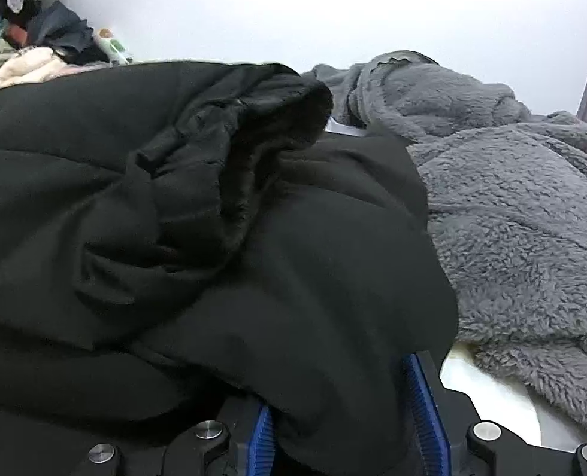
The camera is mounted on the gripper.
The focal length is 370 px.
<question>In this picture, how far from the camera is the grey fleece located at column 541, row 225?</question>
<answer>7.4 inches.</answer>
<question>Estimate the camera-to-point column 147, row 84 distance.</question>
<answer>5.1 inches.</answer>
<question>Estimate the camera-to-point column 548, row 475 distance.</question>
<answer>2.0 inches.</answer>
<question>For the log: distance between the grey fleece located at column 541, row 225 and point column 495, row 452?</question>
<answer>7.1 inches.</answer>
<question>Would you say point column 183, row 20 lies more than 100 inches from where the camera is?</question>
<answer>Nope.</answer>
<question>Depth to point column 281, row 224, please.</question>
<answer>4.2 inches.</answer>
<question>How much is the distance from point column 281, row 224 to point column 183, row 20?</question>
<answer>72.2 inches.</answer>
